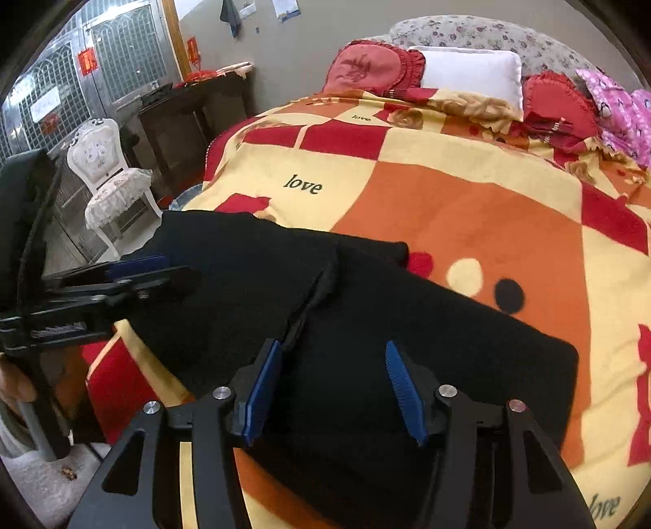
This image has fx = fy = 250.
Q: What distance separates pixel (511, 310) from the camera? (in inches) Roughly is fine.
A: 6 in.
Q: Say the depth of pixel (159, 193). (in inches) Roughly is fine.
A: 65 in.
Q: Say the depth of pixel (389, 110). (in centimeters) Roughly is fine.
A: 60 cm.
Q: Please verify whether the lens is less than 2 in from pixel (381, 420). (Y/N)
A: N.
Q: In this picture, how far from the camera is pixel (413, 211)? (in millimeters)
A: 219 mm.
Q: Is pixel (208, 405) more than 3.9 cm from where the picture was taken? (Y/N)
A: Y.
